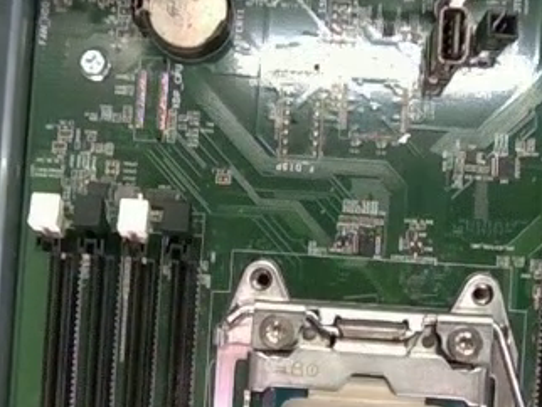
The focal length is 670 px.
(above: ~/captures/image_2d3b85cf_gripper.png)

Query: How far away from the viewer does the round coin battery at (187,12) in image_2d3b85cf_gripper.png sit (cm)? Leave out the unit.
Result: 17.3
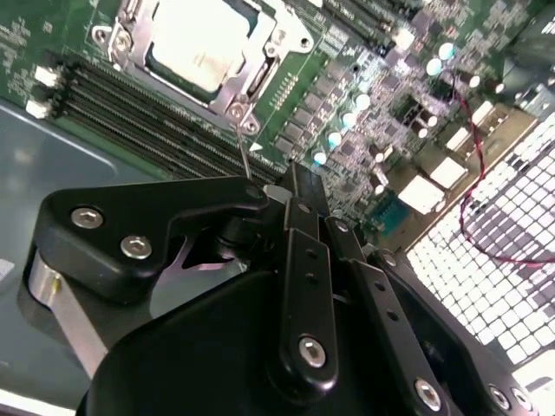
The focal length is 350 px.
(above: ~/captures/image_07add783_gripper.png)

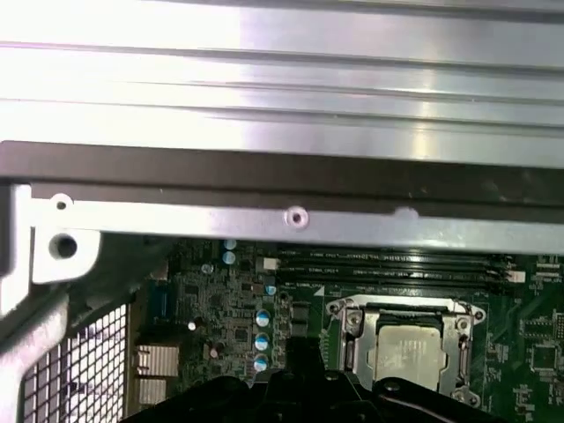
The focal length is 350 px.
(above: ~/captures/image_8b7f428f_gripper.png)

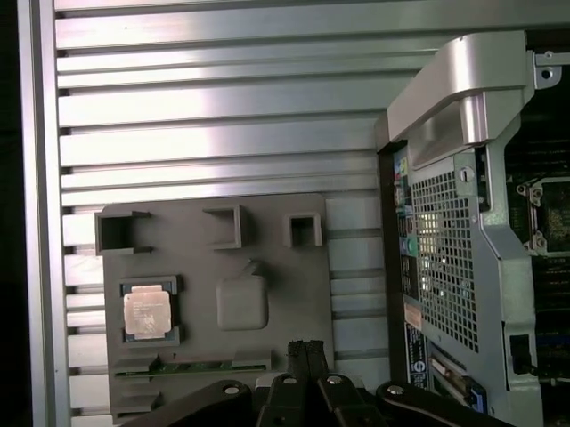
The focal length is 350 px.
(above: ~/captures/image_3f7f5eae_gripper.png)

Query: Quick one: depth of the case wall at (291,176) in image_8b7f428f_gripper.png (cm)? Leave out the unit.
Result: 7.3
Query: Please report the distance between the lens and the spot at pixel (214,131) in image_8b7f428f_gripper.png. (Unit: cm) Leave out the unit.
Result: 24.1
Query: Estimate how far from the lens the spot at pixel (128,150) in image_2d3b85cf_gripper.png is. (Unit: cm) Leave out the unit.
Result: 17.6
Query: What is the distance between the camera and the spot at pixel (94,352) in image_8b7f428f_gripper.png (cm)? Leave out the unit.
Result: 15.6
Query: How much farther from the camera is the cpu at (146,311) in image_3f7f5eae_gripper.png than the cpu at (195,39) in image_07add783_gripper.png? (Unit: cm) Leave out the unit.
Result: 14.6
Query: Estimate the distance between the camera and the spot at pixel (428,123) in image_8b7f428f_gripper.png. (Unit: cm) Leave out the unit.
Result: 24.5
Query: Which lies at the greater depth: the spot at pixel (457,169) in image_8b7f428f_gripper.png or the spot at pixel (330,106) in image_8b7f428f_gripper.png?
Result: spot at pixel (330,106) in image_8b7f428f_gripper.png
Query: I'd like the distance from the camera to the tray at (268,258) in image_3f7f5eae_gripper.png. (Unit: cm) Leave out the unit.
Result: 34.3
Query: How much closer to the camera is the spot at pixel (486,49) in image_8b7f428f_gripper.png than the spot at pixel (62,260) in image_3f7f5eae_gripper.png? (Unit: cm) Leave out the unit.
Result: 11.2
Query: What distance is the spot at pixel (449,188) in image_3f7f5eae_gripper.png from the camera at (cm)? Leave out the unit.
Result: 22.9
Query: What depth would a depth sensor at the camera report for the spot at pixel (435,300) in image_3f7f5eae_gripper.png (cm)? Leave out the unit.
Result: 26.0
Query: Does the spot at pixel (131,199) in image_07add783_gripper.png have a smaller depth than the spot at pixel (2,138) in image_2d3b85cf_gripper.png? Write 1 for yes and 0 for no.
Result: 1
